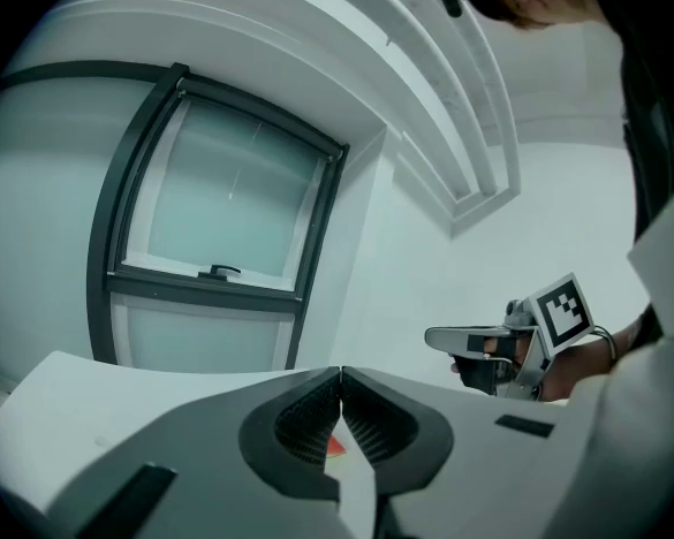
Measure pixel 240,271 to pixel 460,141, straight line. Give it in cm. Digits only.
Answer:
137.9
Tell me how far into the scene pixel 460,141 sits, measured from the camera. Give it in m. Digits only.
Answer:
0.770
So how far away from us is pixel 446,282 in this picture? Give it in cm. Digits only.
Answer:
123.7
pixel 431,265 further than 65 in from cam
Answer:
no
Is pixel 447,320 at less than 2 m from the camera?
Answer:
yes
